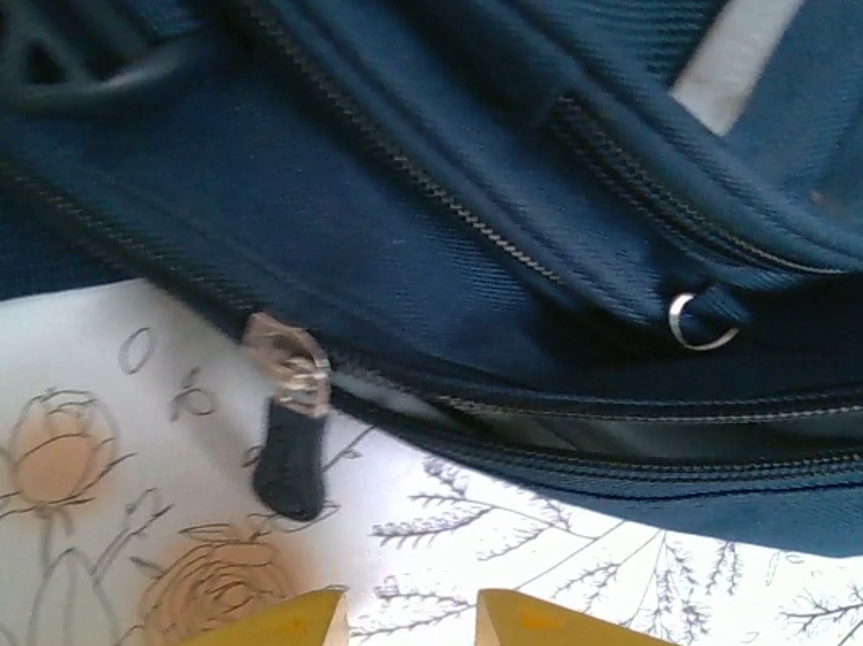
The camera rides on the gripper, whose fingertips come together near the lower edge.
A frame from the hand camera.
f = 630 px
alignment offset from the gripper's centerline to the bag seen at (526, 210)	Right 16 millimeters and up 55 millimeters
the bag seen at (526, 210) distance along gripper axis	25 millimeters
